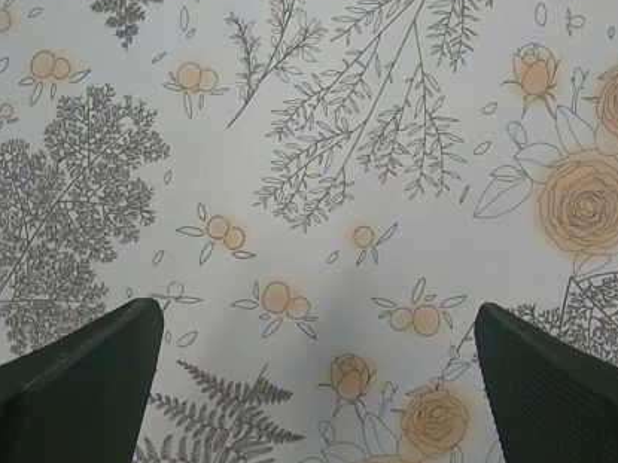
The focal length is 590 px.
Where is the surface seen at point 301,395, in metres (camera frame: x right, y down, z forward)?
(-0.003, 0.067, 0.239)

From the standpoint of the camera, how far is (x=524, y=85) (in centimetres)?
22.3

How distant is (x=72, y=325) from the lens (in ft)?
0.801

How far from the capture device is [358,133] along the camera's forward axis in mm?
229

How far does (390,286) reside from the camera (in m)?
0.233

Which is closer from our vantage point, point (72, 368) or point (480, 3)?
point (72, 368)

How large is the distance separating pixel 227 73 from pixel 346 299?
3.98 inches

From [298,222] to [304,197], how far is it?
0.41 inches

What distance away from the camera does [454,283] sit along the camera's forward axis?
23.1 cm

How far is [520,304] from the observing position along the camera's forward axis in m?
0.230

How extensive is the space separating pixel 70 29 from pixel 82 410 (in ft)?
0.592

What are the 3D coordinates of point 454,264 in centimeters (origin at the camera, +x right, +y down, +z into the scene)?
(5.8, 1.3, 23.0)

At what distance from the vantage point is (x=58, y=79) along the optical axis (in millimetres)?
236

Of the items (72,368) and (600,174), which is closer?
(72,368)

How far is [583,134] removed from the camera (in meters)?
0.223

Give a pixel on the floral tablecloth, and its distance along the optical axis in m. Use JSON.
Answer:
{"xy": [331, 104], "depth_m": 0.229}

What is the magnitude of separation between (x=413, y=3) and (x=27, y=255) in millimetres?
185
